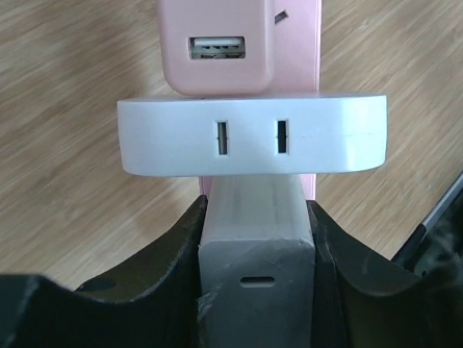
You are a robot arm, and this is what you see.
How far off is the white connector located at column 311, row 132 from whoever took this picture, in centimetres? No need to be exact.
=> 9
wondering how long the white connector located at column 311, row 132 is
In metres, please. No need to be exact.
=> 0.06
